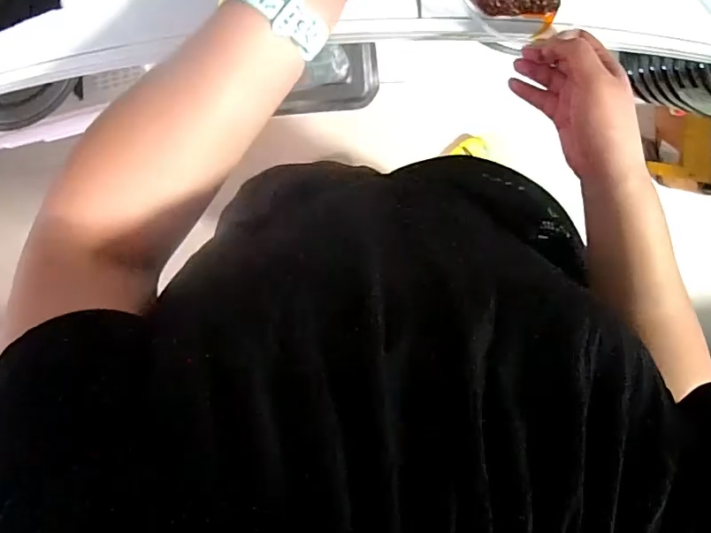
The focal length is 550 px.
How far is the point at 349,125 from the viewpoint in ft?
4.69

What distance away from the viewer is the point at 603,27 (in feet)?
1.32

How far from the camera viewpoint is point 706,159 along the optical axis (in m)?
1.02

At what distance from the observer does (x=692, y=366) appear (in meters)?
0.36

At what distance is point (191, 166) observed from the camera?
30.1cm

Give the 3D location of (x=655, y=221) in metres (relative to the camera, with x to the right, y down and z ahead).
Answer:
(0.217, -0.033, 0.348)

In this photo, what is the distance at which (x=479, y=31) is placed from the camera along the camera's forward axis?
39.8 cm

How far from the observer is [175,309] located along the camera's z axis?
0.35m

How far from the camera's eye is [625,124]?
1.112ft

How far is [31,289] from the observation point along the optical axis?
258mm

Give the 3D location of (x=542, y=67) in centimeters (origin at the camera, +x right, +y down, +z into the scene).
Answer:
(15.0, -15.8, 39.5)

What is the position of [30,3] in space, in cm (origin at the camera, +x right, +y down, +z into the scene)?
(-27.9, -23.4, 37.3)
